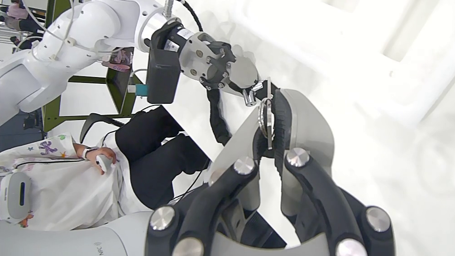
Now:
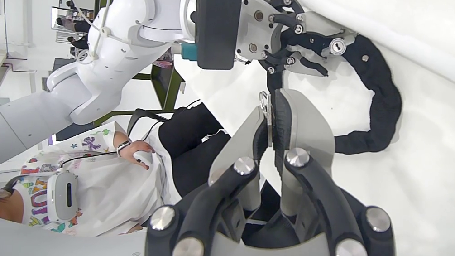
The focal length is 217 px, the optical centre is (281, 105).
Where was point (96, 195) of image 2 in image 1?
[49, 197]
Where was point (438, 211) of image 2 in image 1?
[341, 181]
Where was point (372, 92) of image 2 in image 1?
hidden
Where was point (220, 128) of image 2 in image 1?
[180, 131]
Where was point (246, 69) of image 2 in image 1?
hidden
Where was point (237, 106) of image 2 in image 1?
[193, 108]
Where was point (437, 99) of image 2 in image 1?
[337, 99]
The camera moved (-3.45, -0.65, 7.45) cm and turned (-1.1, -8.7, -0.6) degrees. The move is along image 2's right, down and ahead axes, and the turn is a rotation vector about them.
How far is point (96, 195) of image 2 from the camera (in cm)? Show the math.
Match in image 1: (49, 197)
Lens distortion: too large to triangulate
Estimated depth ≈ 69.3 cm
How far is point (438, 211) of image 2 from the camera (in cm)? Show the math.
Match in image 1: (341, 181)
Lens distortion: too large to triangulate
Estimated depth ≈ 21.3 cm
